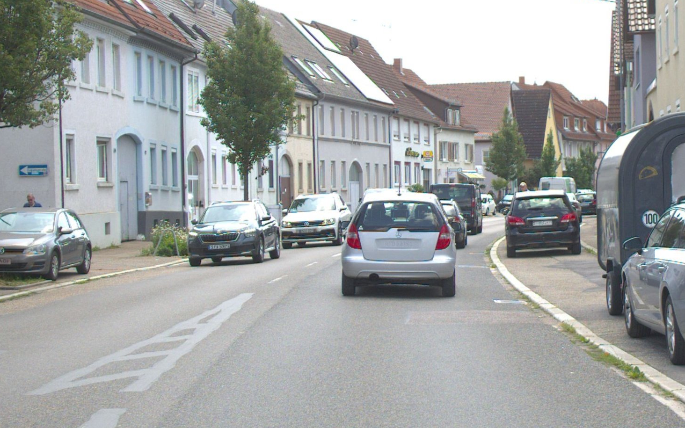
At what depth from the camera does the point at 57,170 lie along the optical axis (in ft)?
141

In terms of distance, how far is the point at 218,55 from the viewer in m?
62.2

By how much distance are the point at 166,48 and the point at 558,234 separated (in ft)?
68.6

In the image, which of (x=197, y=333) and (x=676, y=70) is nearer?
(x=197, y=333)

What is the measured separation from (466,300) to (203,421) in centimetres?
1200

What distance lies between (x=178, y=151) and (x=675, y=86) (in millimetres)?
18686

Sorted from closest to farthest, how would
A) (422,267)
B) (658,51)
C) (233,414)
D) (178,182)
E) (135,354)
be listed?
(233,414) < (135,354) < (422,267) < (658,51) < (178,182)

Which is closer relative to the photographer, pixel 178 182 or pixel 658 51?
pixel 658 51

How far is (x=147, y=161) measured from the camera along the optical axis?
171 ft

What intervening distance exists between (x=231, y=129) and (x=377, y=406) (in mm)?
54192

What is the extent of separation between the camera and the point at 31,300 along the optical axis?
25310 millimetres

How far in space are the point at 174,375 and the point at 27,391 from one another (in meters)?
1.28

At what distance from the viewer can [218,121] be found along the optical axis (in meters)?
62.4

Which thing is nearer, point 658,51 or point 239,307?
point 239,307

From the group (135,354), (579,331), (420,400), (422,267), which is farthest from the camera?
(422,267)

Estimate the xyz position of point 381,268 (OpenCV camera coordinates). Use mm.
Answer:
(569, 805, 23720)

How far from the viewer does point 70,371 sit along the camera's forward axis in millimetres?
13965

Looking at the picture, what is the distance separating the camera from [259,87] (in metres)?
55.2

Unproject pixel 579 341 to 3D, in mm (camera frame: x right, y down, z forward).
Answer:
(2410, 1286, 16238)

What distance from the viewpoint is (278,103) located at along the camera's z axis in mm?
54390

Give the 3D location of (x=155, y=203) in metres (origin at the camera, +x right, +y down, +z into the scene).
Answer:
(-6.14, -0.35, 52.63)

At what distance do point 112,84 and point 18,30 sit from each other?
17975 millimetres

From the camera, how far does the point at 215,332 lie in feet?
57.4
